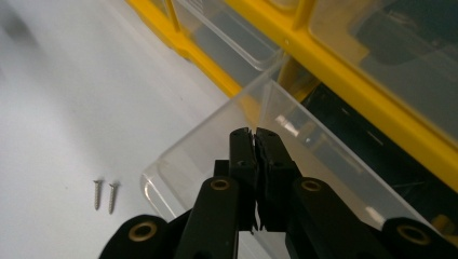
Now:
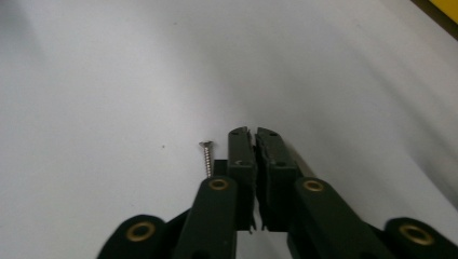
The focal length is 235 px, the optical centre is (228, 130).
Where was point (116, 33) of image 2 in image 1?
[37, 121]
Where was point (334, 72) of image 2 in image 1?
[165, 130]
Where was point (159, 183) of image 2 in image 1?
[65, 209]
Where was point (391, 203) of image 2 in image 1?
[191, 201]
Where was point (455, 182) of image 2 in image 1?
hidden
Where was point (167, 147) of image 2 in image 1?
[70, 187]
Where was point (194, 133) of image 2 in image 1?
[85, 177]
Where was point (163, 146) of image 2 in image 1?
[67, 187]
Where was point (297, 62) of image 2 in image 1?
[145, 126]
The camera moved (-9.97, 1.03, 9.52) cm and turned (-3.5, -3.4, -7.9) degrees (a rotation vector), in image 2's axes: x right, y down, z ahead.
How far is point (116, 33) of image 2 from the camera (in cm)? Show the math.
In image 1: (37, 121)
Lens distortion: small
With the camera's turn undone = (37, 121) rotated by (3.5, 3.4, 7.9) degrees = (62, 83)
Shift in x = 62 - 116 = -54 px
Pixels from centre = 62 - 228 = -166 px
Depth = (focal length × move right - pixels from centre × move ahead) / shift = (235 × (-9.97) - (-166) × 9.52) / (-54) = (-2342.95 - (-1580.32)) / (-54) = -762.63 / (-54) = 14.1 cm
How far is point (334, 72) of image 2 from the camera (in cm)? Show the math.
In image 1: (165, 130)
Lens distortion: small
With the camera's turn undone = (165, 130) rotated by (3.5, 3.4, 7.9) degrees = (181, 108)
Shift in x = 181 - 334 = -153 px
Pixels from centre = 181 - 228 = -47 px
Depth = (focal length × move right - pixels from centre × move ahead) / shift = (235 × (-9.97) - (-47) × 9.52) / (-153) = (-2342.95 - (-447.44)) / (-153) = -1895.51 / (-153) = 12.4 cm
